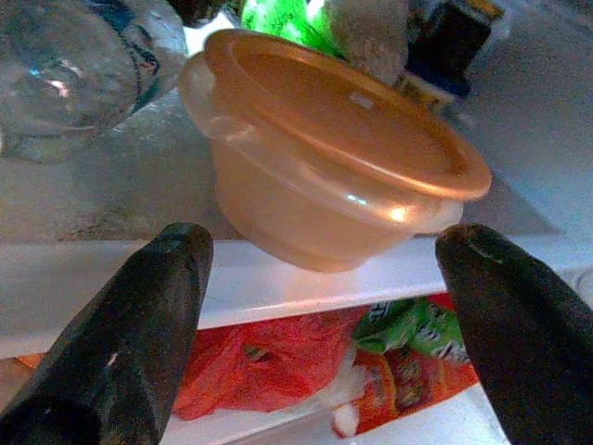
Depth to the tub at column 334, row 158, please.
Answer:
0.114 m
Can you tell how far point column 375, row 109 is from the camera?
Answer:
0.207 m
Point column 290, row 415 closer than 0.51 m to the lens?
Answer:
Yes
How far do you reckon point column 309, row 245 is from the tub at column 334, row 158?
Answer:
0.048 m
